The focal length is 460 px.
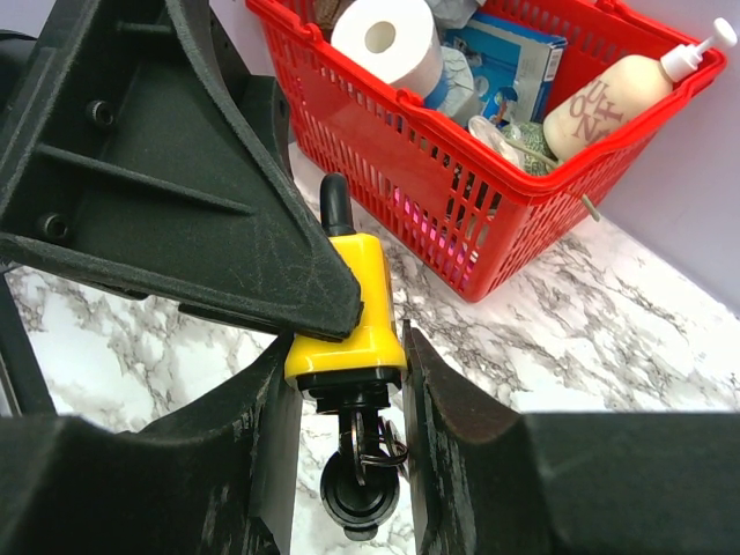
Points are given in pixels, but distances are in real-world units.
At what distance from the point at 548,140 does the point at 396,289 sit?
0.849 ft

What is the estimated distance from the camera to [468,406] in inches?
3.31

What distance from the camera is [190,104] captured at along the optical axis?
11.6 cm

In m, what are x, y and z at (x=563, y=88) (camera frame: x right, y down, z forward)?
(0.251, -0.252, 0.592)

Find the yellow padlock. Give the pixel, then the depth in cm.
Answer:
(372, 279), 10.8 cm

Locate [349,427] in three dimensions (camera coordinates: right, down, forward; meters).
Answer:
(-0.006, 0.037, 0.115)

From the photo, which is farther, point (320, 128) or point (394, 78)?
point (320, 128)

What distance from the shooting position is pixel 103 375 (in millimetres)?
500

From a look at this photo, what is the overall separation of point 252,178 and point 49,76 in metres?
0.051

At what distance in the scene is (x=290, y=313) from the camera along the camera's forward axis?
0.333 ft

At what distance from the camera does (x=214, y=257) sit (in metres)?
0.106

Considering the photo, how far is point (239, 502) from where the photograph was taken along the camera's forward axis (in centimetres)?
7.2

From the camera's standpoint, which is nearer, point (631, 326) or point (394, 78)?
point (394, 78)

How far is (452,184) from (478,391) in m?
0.363

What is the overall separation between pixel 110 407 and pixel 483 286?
1.400 feet

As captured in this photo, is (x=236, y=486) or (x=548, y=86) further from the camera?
(x=548, y=86)

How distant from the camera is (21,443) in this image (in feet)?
0.111

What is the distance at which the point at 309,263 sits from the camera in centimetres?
10.4
